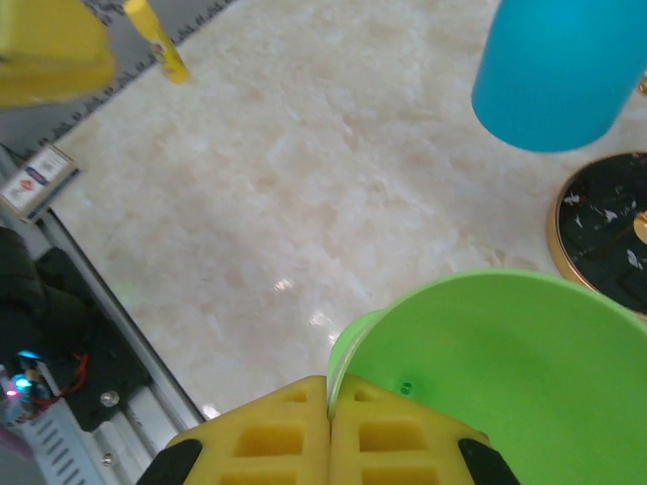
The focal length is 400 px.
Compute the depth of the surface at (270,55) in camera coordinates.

506mm.

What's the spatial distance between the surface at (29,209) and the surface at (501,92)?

496mm.

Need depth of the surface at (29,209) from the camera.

451mm.

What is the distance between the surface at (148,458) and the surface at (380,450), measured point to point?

335mm.

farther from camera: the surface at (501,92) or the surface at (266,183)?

The surface at (266,183).

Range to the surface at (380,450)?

72mm.

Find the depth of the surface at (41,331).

316mm.

